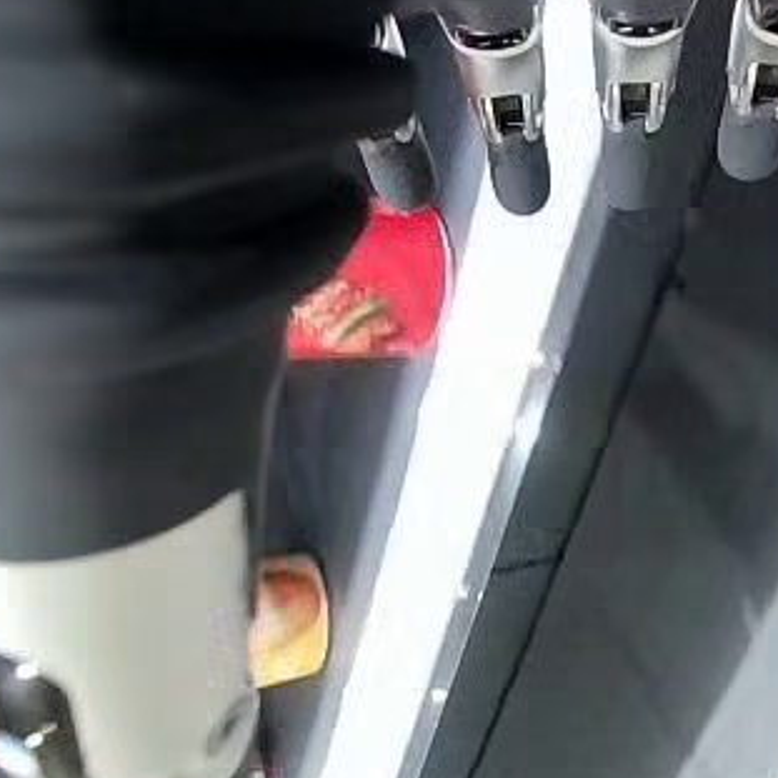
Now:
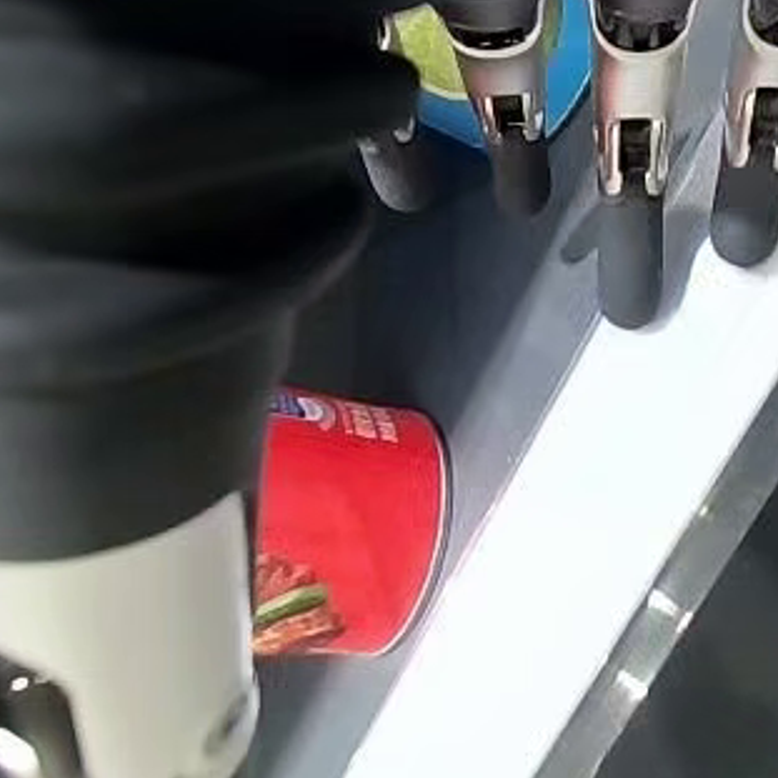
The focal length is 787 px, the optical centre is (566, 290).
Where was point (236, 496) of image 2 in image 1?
on the gripper
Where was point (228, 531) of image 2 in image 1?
on the gripper
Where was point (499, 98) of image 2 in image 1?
on the gripper
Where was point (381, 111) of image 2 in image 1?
on the gripper
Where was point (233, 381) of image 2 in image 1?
on the gripper
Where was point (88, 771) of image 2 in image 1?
on the gripper
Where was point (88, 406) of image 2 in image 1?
on the gripper
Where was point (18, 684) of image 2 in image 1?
on the gripper
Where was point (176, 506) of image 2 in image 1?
on the gripper
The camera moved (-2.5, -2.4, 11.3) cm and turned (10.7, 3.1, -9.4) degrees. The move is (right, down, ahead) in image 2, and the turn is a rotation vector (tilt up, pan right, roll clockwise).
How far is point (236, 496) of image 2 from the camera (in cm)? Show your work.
Same point in image 1: it moves with the camera, so can't triangulate
Estimated depth ~ 6.8 cm
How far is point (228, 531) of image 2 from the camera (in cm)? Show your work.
Same point in image 1: it moves with the camera, so can't triangulate
Estimated depth ~ 6.8 cm
